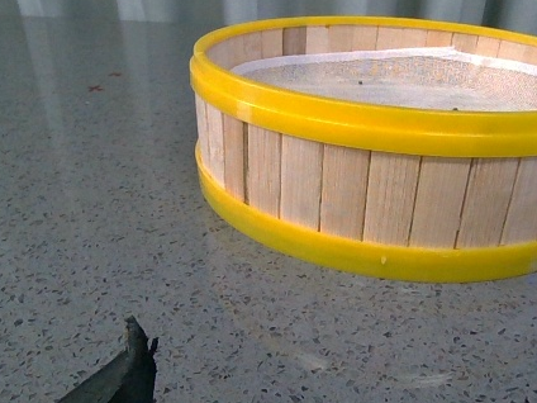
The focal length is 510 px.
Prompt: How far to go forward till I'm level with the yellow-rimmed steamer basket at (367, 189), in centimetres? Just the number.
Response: 9.2

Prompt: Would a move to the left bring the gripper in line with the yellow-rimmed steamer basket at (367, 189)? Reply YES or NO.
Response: NO

